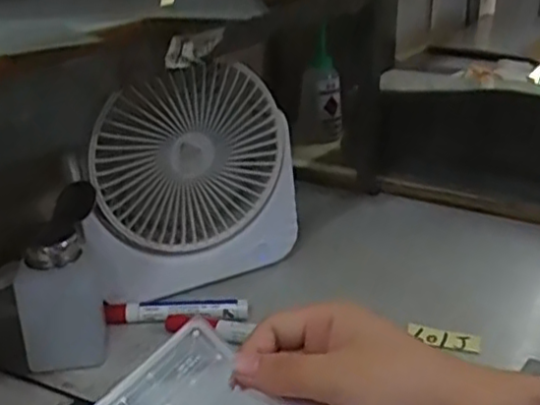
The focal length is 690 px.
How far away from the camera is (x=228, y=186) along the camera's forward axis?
60.3 cm

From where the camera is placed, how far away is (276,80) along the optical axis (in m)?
1.020

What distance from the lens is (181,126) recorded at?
55.4 centimetres

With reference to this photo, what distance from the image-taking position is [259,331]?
0.387m

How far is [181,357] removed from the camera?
0.373 meters

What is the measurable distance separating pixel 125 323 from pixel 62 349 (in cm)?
6.6

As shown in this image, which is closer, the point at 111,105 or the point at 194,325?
the point at 194,325

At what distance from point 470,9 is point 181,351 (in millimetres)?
1485

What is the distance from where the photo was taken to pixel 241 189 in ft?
1.997

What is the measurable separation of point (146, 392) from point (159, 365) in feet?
0.053

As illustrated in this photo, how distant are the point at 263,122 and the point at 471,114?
42.7 cm

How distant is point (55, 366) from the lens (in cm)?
52.1

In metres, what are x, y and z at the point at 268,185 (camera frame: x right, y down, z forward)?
(-0.002, -0.015, 0.616)

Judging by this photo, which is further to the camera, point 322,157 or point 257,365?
point 322,157

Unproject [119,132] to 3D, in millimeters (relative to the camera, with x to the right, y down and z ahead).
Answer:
(-115, -54, 537)

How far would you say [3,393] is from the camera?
0.457 m

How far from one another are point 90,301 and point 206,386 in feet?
0.623

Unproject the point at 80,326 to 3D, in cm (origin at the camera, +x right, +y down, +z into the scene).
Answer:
(-14.0, 9.2, 51.8)

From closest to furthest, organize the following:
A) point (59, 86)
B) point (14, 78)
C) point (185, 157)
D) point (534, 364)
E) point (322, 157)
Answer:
point (14, 78), point (59, 86), point (534, 364), point (185, 157), point (322, 157)

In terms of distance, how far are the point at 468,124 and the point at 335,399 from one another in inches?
26.63

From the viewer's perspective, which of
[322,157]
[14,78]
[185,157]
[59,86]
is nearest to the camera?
[14,78]

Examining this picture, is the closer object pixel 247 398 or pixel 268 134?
pixel 247 398

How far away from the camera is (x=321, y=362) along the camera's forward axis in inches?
14.14
